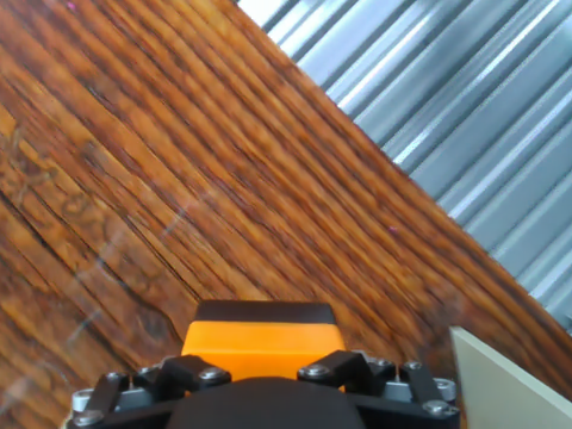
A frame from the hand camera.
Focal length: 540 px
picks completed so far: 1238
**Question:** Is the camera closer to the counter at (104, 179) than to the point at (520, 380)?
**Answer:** No.

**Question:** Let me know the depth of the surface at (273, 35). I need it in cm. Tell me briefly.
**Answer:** 51.4 cm from the camera.

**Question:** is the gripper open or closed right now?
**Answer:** looks closed

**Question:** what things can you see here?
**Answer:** wooden surface, ridged silvery metal, pale flat edge, gripper

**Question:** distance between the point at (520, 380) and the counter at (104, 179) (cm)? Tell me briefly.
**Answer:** Estimated: 39.7 cm.

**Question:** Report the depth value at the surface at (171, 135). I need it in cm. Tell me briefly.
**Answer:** Depth: 51.1 cm.

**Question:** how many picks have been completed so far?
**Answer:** 1238 picks

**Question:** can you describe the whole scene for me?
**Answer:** the camera looks down over a gripper with orange and black parts at a glossy brown wooden surface with strong grain. a ridged, silvery sheet fills the upper right corner, and a pale flat piece sticks in at the lower right. nothing seems to be sitting on the wood in front of the gripper.

